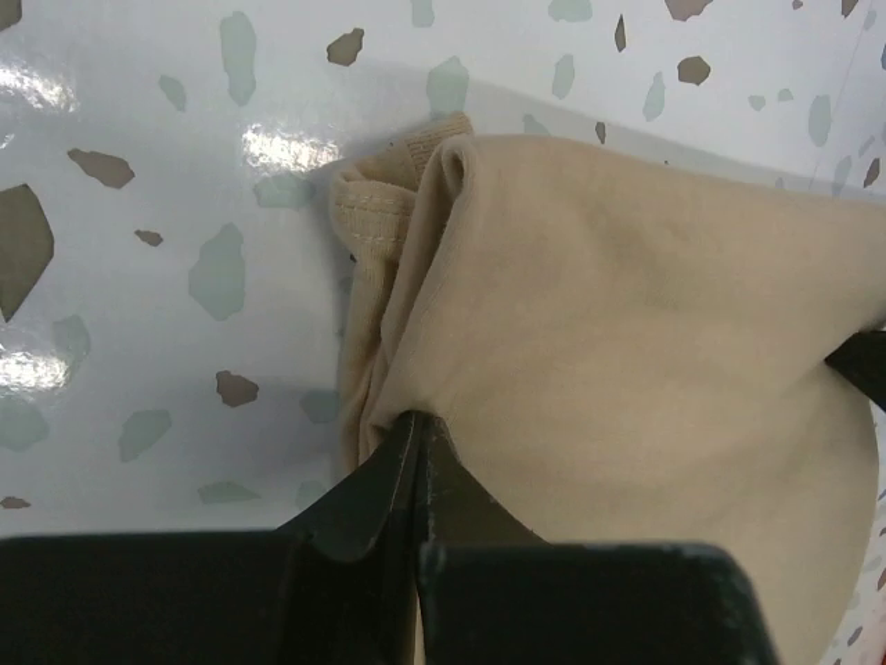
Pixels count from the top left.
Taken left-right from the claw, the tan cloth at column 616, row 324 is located 59 mm right.
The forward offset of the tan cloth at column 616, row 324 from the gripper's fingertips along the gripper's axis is 31 mm.
